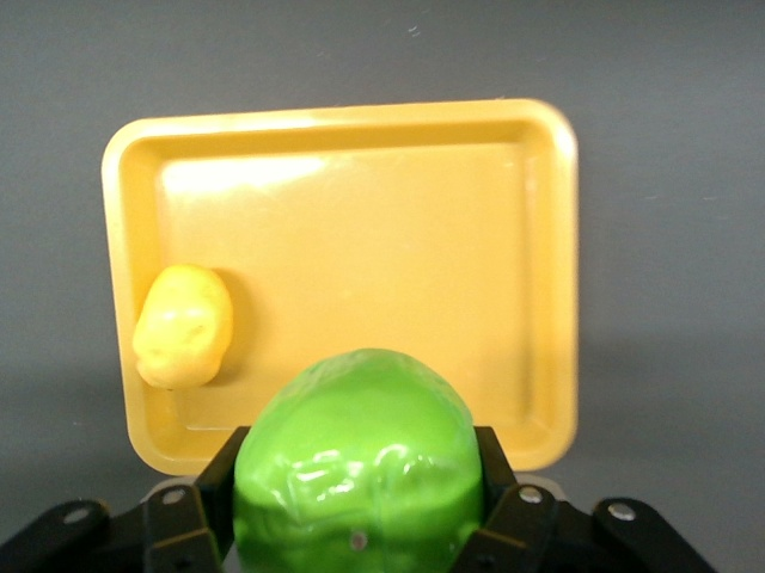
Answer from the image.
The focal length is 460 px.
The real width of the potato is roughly 60 millimetres.
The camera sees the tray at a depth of 347 millimetres.
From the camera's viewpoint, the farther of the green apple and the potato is the potato.
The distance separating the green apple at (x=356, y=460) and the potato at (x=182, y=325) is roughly 223 millimetres.
